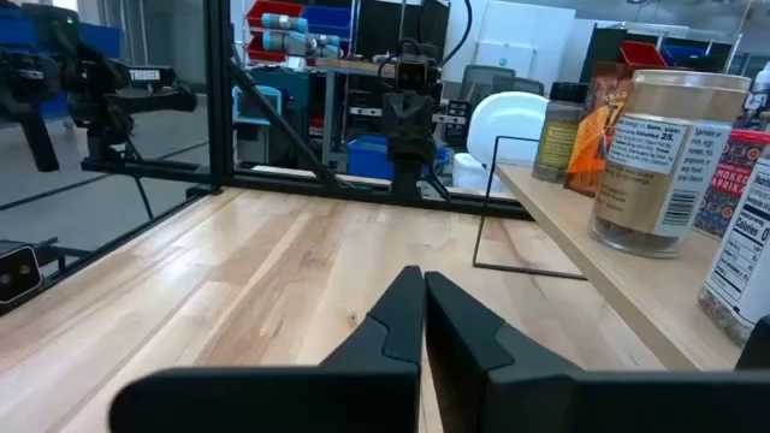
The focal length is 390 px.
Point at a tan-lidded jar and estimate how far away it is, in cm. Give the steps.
Position in the image: (680, 113)
Endpoints: (630, 252), (694, 73)
Apparent size = √((694 - 630)² + (252 - 73)²) = 190 px
Physical size ≈ 10.9 cm
Depth = focal length · physical size / apparent size = 390 · 10.9 / 190 = 22.4 cm
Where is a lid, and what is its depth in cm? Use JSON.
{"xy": [568, 92], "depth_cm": 40.8}
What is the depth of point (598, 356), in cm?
38.4
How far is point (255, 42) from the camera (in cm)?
237.2
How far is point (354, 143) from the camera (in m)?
2.233
